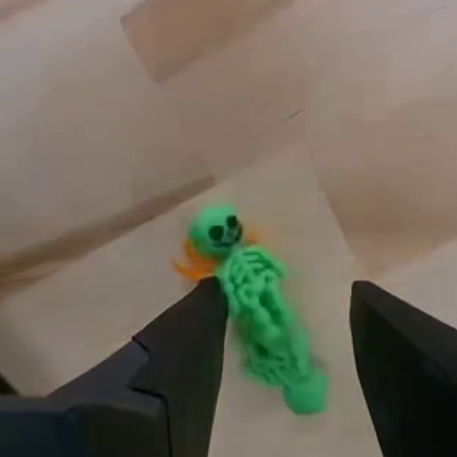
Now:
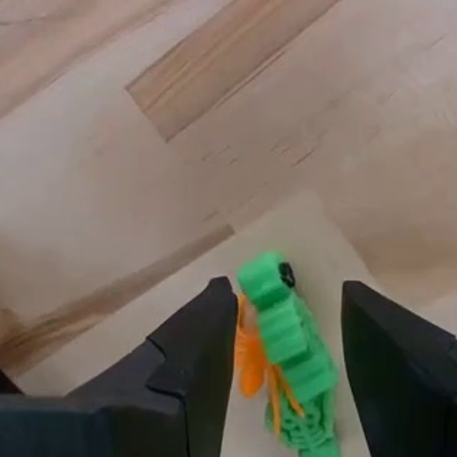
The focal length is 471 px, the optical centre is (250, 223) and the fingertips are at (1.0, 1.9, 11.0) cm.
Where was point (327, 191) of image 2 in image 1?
[314, 149]
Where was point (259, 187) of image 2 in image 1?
[247, 139]
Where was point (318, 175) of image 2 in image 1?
[308, 133]
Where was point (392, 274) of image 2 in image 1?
[365, 238]
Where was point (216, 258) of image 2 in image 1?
[194, 208]
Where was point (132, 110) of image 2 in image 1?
[123, 45]
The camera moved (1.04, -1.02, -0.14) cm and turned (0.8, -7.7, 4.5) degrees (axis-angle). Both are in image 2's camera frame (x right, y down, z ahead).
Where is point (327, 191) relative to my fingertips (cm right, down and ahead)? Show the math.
In image 1: (314, 149)
Lens distortion: small
Without the rotation = (314, 149) rotated by (-0.8, 7.7, -4.5) degrees = (374, 146)
Disparity in x = 374 - 327 = 47 px
Pixels from centre = 374 - 250 = 124 px
Depth = (focal length * move right - pixels from centre * move ahead) / disparity = (471 * 1.04 - 124 * (-0.14)) / 47 = (489.84 - (-17.36)) / 47 = 507.2 / 47 = 10.8 cm
Right of the camera = (x - centre x) * depth / focal length = (327 - 250) * 10.8 / 471 = 1.8 cm
Down from the camera = (y - centre y) * depth / focal length = (191 - 223) * 10.8 / 471 = -0.7 cm
From the fingertips = (right, down, depth) - fingertips = (1.8, -0.7, 10.8) - (1.0, 1.9, 11.0) = (0.8, -2.6, -0.2) cm
If I closed now, would that point be between the fingertips? no
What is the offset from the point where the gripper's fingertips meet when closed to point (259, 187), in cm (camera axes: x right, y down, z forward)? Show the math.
In image 1: (247, 139)
Lens distortion: small
Without the rotation = (247, 139) rotated by (-0.8, 7.7, -4.5) degrees = (304, 143)
Disparity in x = 304 - 259 = 45 px
Pixels from centre = 304 - 250 = 54 px
Depth = (focal length * move right - pixels from centre * move ahead) / disparity = (471 * 1.04 - 54 * (-0.14)) / 45 = (489.84 - (-7.56)) / 45 = 497.4 / 45 = 11.1 cm
Right of the camera = (x - centre x) * depth / focal length = (259 - 250) * 11.1 / 471 = 0.2 cm
Down from the camera = (y - centre y) * depth / focal length = (187 - 223) * 11.1 / 471 = -0.8 cm
From the fingertips = (right, down, depth) - fingertips = (0.2, -0.8, 11.1) - (1.0, 1.9, 11.0) = (-0.8, -2.7, 0.1) cm
If I closed now, would that point be between the fingertips? no
